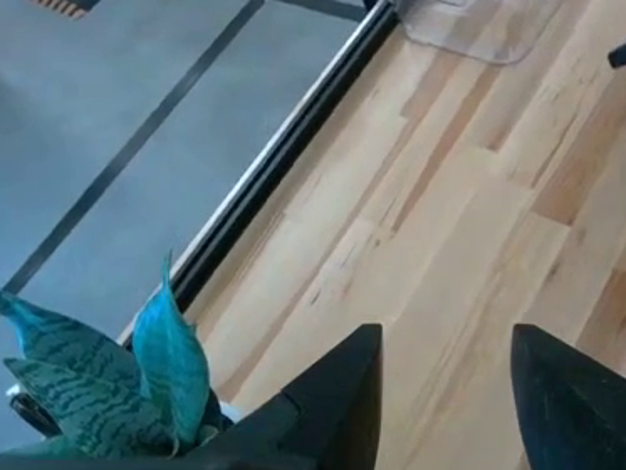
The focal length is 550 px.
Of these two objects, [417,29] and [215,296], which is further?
[417,29]

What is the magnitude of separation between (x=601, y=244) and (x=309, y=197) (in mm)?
271

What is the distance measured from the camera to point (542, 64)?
515mm

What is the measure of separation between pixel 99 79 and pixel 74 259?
0.801 meters

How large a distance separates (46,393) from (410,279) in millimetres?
273

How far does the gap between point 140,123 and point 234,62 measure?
395mm

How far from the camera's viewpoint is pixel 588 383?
72mm

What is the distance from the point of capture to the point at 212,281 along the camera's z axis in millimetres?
532

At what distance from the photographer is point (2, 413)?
5.427ft

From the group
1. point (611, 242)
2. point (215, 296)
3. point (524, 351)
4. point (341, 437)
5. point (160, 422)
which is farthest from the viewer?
point (215, 296)

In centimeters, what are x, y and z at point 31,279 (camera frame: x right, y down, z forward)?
(-87.5, 14.4, 187.5)

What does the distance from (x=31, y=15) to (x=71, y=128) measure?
33.08 inches

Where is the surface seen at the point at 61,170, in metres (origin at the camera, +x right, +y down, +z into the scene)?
(-0.868, -0.223, 2.085)

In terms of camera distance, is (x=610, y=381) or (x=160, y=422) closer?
(x=610, y=381)

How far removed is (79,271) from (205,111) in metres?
0.661

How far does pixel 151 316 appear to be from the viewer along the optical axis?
0.275 m

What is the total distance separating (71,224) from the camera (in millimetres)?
1932

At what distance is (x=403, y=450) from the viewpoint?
392 mm

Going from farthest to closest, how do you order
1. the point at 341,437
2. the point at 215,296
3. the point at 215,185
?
the point at 215,185
the point at 215,296
the point at 341,437

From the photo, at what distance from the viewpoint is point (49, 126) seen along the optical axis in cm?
223.4

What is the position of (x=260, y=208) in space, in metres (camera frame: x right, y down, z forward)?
(-0.048, -0.025, 0.553)

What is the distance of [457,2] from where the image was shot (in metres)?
0.499

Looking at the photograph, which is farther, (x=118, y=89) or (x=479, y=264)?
(x=118, y=89)
